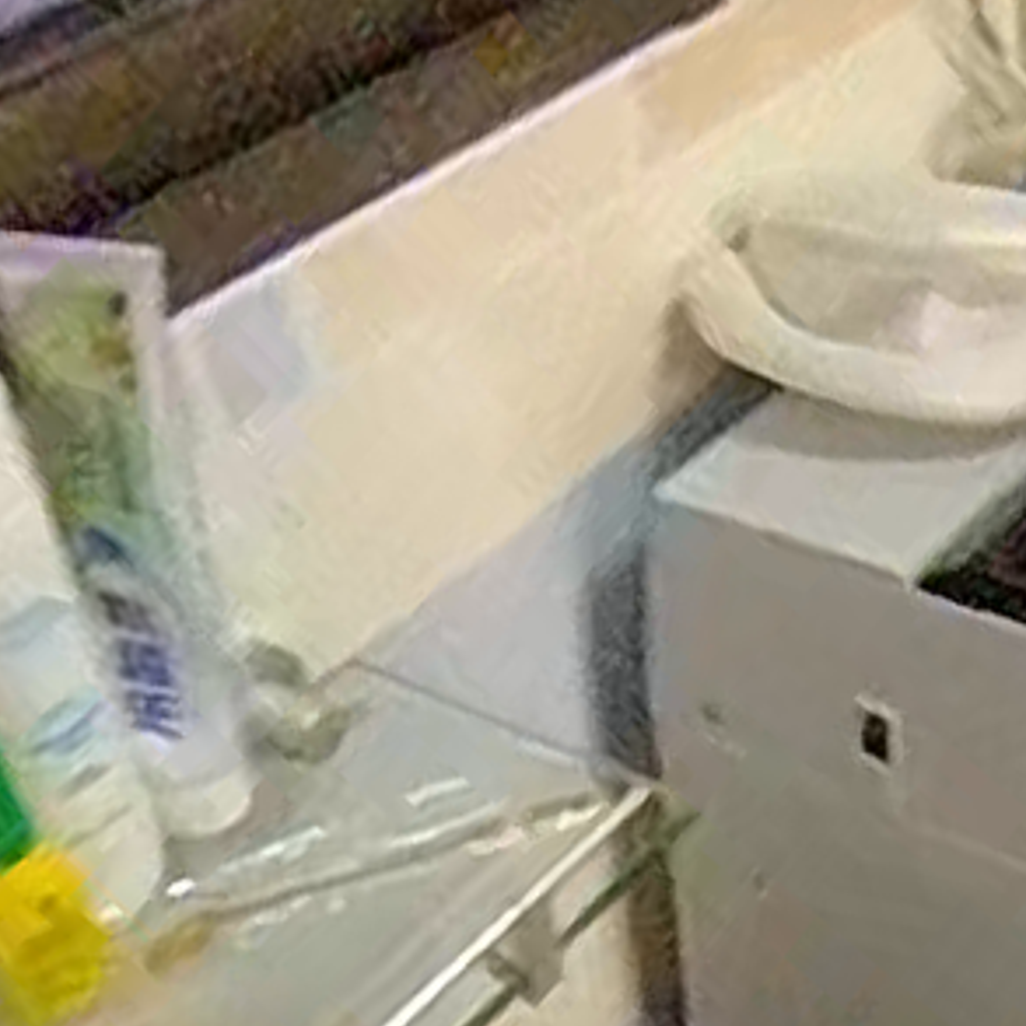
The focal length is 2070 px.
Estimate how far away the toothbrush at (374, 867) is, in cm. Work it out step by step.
Opposite edges: (143, 940), (601, 785)
Real span across the line of sight ≈ 15.0 cm
Span in the image = √((601 − 143)² + (940 − 785)²) = 484 px
Distance from the camera = focal length × real span / span in the image = 2070 × 15.0 / 484 = 64.2 cm
